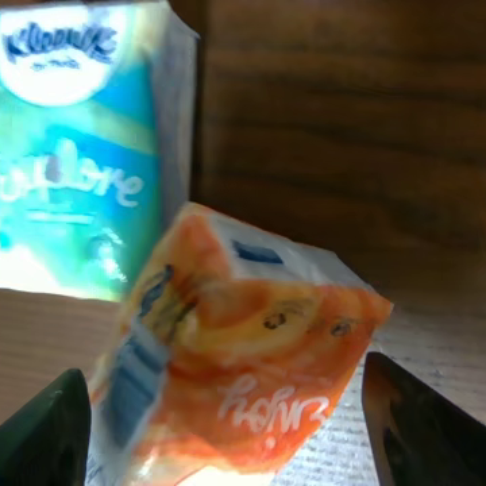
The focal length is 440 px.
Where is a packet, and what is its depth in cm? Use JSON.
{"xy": [251, 316], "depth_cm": 8.5}
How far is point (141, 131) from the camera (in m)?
0.101
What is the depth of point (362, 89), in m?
0.115
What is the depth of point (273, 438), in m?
0.097
